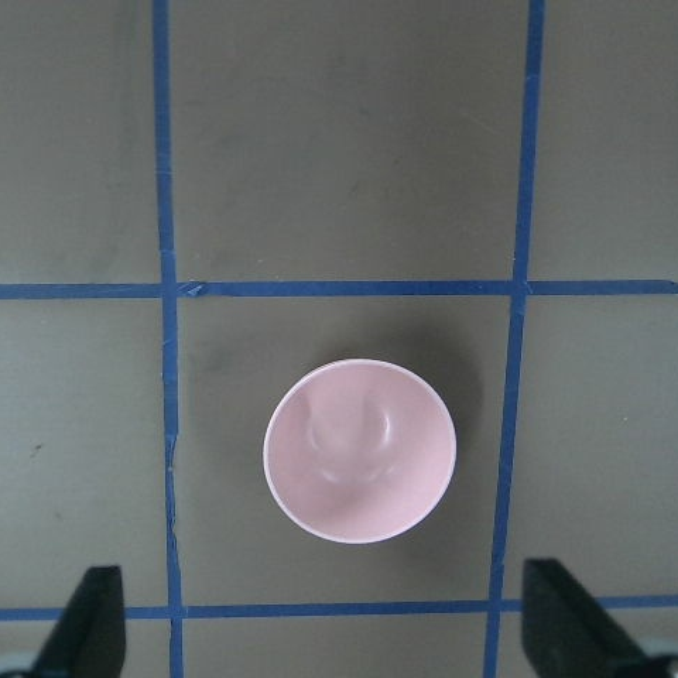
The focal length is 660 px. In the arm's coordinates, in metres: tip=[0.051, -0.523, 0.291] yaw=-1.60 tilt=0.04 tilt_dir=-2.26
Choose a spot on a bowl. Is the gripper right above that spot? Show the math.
Bowl: pixel (359, 441)
Spot straight below the gripper: (278, 371)
Error right in the picture ≈ 0.056 m
Error up in the picture ≈ -0.051 m
Picture right, in the arm's axes = (cos(yaw), sin(yaw)) = (cos(-1.60), sin(-1.60)) = (-0.029, -1.000)
Picture up, in the arm's axes = (-sin(yaw), cos(yaw)) = (1.000, -0.029)
Move = error right × picture right + error up × picture up = 0.056 × (-0.029, -1.000) + (-0.051) × (1.000, -0.029) = (-0.053, -0.055) m
New position = tip + move = (0.051, -0.523) + (-0.053, -0.055) = (-0.002, -0.578) m
Distance to move = √((-0.053)² + (-0.055)²) = 0.076 m
Lined up (within 0.02 m)? 0.076 ≥ 0.02, so no
